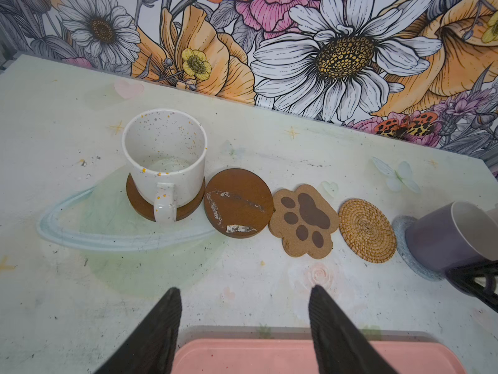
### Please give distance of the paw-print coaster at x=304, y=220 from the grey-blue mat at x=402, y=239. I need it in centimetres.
18.8 centimetres

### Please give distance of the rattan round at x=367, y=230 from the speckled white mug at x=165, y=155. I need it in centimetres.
35.1 centimetres

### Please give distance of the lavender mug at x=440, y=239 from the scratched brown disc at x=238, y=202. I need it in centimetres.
30.6 centimetres

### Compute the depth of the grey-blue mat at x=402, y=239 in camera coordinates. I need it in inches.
14.5 inches

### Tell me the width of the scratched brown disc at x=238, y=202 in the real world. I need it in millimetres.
108 millimetres

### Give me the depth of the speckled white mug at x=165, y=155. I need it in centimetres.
30.8 centimetres

